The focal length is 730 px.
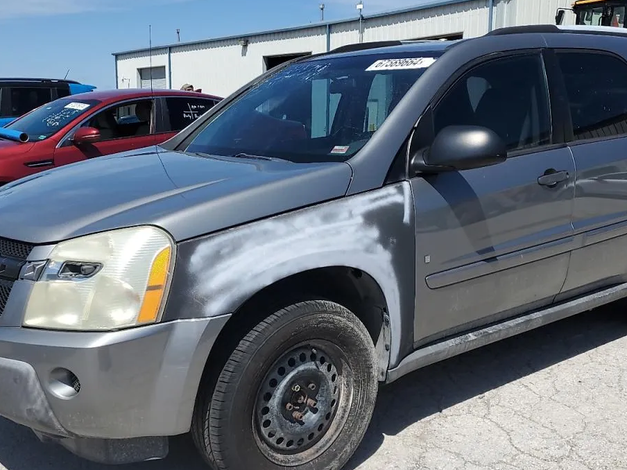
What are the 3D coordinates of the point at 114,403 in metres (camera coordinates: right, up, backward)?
(-0.67, -0.56, -2.43)

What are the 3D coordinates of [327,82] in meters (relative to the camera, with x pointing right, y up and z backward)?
(0.07, 0.77, -3.76)

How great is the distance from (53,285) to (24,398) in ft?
1.33

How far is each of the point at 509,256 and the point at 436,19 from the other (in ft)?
62.1

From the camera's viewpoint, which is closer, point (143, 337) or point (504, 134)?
point (143, 337)

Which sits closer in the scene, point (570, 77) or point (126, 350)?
point (126, 350)

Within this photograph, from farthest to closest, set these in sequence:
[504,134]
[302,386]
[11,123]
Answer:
[11,123] → [504,134] → [302,386]

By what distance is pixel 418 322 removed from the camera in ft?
10.3

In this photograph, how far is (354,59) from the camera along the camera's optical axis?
3.80 m

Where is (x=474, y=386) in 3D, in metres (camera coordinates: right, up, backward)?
(0.87, -0.82, -3.93)

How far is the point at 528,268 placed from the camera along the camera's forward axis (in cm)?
354

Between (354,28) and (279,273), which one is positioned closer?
(279,273)

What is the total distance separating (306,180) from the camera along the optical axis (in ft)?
9.32

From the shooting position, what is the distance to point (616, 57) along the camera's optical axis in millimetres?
4216

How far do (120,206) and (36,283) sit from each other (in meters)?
0.40

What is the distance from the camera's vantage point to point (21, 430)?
11.3 ft

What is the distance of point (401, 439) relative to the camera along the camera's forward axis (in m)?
3.34

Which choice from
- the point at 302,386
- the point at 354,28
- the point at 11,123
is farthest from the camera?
the point at 354,28

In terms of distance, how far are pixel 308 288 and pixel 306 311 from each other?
20cm

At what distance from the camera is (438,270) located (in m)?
3.15

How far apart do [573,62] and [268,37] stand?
2507 cm

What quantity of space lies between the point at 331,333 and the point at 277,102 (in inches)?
58.8

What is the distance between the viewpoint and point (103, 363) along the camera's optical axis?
7.82ft
